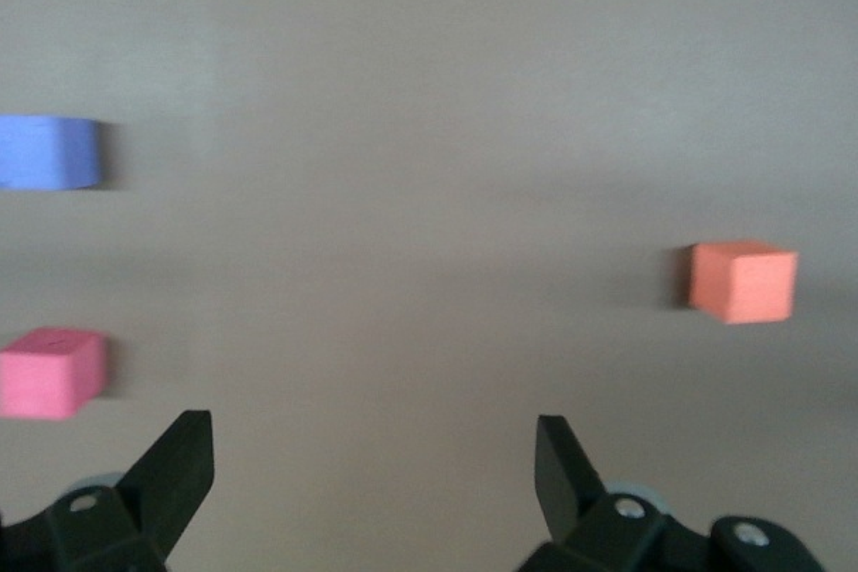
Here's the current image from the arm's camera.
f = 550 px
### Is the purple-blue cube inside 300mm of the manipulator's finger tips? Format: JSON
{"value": false}

